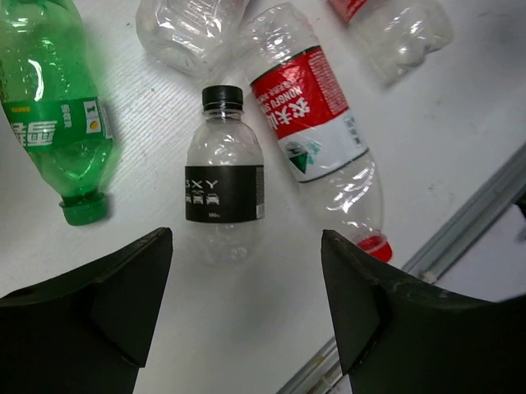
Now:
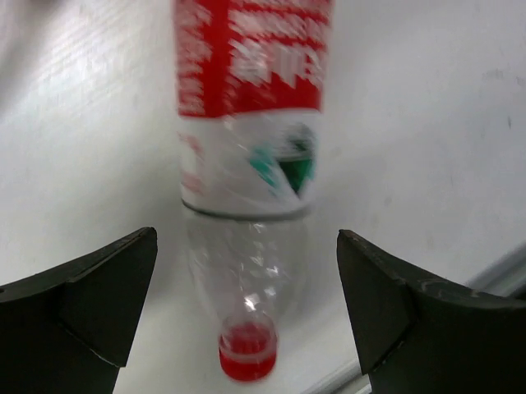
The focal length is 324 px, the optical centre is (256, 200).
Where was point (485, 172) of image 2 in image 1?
[498, 74]
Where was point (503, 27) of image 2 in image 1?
out of view
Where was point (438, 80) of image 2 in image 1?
[451, 21]
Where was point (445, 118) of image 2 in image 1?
[462, 43]
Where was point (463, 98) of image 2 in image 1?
[469, 29]
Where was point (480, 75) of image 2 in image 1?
[477, 13]
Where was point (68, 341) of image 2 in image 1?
on the gripper
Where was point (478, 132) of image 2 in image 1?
[486, 49]
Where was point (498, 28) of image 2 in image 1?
out of view
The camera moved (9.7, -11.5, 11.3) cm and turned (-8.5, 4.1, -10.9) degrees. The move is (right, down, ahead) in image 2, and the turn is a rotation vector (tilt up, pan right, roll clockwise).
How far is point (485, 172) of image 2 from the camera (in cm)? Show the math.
Match in image 1: (498, 74)
Lens distortion: small
With the camera's turn undone = (498, 74) rotated by (8.5, -4.1, 10.9) degrees = (500, 72)
Disparity in y = 72 - 172 = -100 px
Pixels from centre = 72 - 200 = -128 px
Depth = (focal length × move down - pixels from centre × move ahead) / disparity = (324 × (-11.5) - (-128) × 11.3) / (-100) = (-3726 - (-1446.4)) / (-100) = -2279.6 / (-100) = 22.8 cm
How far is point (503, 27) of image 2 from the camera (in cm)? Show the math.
Match in image 1: out of view, so can't triangulate
Depth by eye ≈ 19.4 cm
